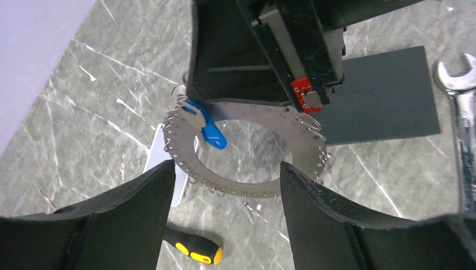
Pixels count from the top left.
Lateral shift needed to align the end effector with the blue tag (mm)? left by 11 mm
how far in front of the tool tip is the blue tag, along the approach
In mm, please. 31 mm
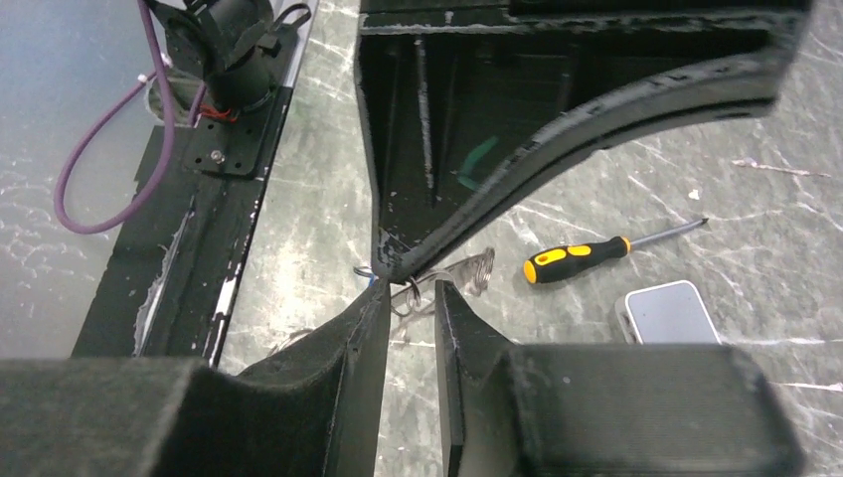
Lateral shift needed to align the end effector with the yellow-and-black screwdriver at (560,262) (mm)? right by 120 mm
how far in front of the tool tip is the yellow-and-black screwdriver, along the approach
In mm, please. 145 mm
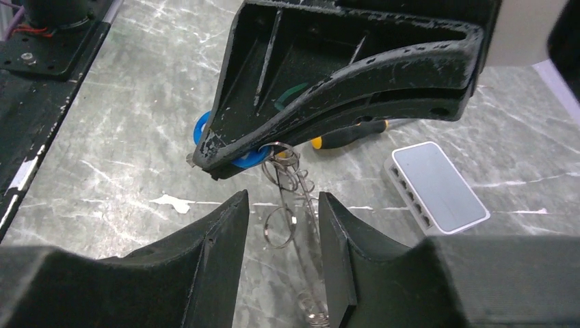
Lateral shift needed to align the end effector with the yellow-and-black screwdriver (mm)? right by 60 mm
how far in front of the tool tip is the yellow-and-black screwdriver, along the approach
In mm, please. 151 mm
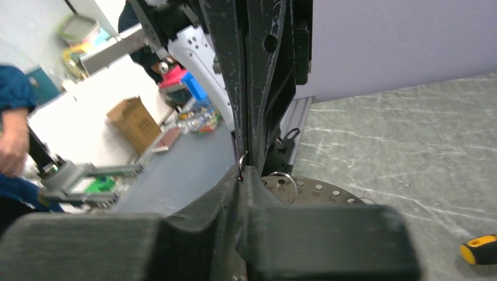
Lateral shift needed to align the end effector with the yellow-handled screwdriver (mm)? right by 261 mm
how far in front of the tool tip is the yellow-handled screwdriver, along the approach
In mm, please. 7 mm
